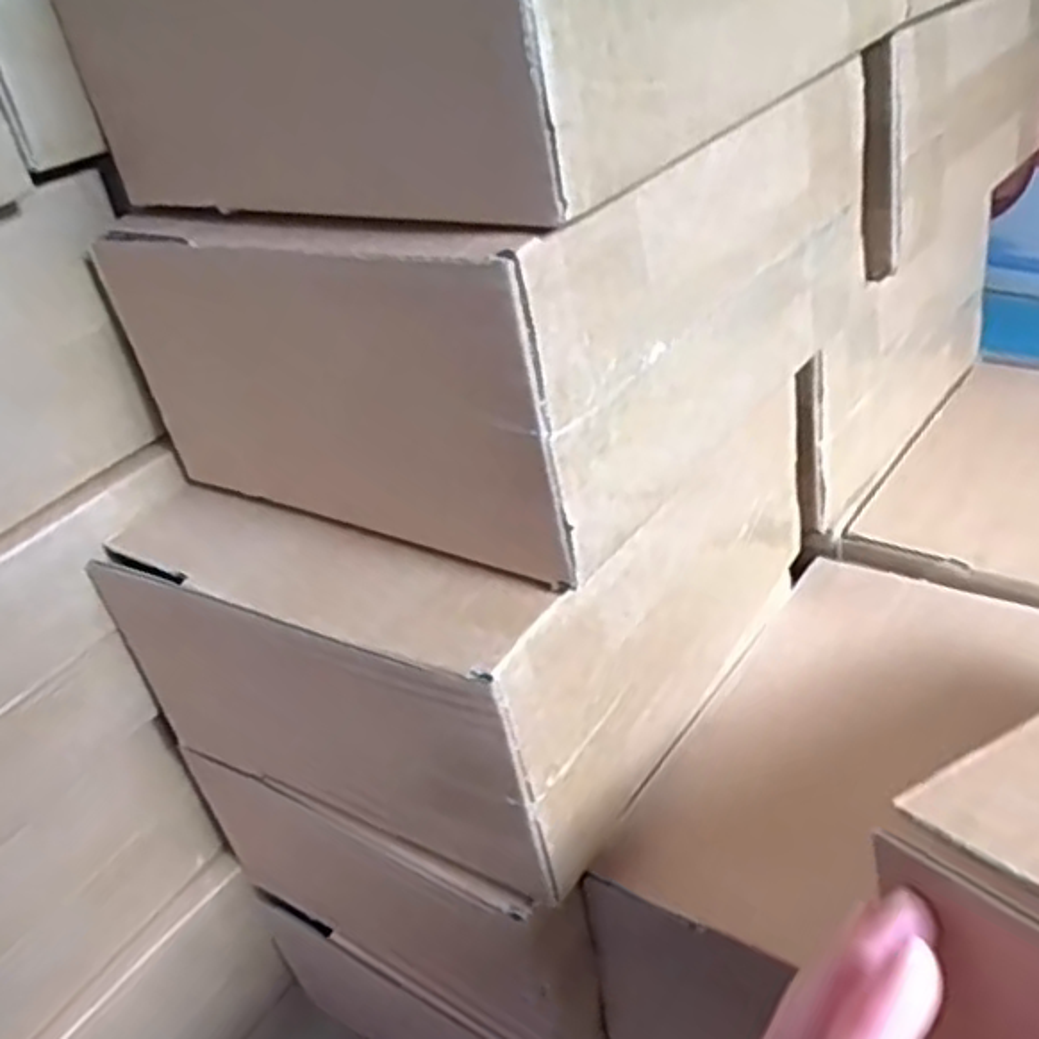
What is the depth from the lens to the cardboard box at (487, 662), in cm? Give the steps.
Edges: (112, 619), (797, 510)
Actual size across the line of sight: about 34.9 cm
Apparent size = sqrt((797 - 112)^2 + (619 - 510)^2) = 694 px
Focal length: about 1010 px
Distance from the camera = focal length * actual size / apparent size = 1010 * 34.9 / 694 = 50.8 cm
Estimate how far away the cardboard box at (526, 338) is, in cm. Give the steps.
Edges: (157, 410), (864, 261)
Actual size across the line of sight: about 33.0 cm
Apparent size = sqrt((864 - 157)^2 + (410 - 261)^2) = 723 px
Distance from the camera = focal length * actual size / apparent size = 1010 * 33.0 / 723 = 46.1 cm
